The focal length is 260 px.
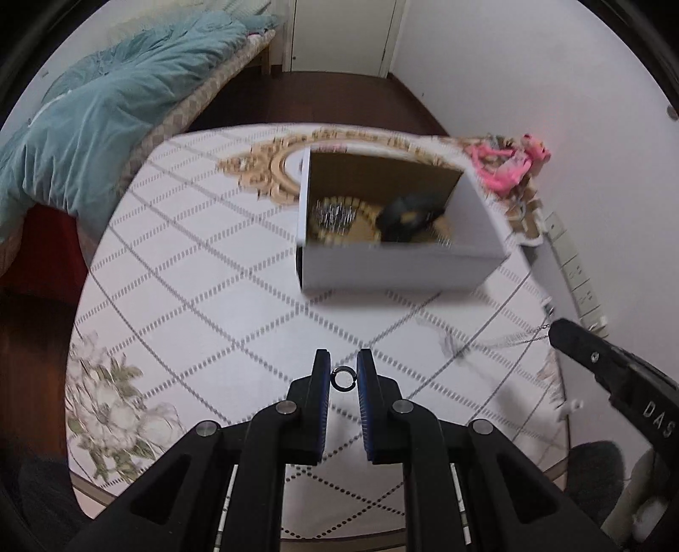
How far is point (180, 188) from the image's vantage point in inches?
10.75

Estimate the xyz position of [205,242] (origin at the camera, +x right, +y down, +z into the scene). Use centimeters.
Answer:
(-14.1, -4.8, 24.0)

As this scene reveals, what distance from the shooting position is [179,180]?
28.0 cm

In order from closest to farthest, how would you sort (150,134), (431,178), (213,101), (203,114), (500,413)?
(500,413) < (431,178) < (150,134) < (203,114) < (213,101)

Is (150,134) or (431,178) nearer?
(431,178)

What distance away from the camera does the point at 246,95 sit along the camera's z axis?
131.7 centimetres

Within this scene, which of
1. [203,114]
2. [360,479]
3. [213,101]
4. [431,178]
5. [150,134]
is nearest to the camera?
[360,479]

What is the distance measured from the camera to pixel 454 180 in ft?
0.85

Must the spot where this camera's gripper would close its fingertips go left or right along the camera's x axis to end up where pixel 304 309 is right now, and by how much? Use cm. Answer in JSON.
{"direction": "left", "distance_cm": 3.2}

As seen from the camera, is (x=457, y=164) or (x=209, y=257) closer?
(x=209, y=257)

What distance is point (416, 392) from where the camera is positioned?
200 millimetres

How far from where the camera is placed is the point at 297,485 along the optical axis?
154 millimetres

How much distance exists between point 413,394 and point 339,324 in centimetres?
8.7

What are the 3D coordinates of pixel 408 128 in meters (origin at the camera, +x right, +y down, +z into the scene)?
(0.395, -0.943, 1.287)

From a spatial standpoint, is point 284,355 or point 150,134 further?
point 150,134

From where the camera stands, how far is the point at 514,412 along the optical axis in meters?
0.20

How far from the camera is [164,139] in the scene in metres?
0.37

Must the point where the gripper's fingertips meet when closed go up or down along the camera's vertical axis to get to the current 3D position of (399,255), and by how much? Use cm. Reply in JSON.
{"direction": "up", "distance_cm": 5.9}

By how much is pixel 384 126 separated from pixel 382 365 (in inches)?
56.89

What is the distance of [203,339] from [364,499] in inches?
7.38

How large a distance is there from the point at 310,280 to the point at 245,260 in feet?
0.24

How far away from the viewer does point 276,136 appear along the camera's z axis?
34.4 cm

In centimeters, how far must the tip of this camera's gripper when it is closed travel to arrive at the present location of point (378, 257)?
8.5

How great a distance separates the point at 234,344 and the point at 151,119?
1.504 ft

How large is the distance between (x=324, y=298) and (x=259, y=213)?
0.402ft

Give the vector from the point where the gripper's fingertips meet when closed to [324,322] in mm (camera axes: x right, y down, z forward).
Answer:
(-14, -6, 89)

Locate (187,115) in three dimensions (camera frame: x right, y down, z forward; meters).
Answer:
(-0.359, -0.404, 0.428)
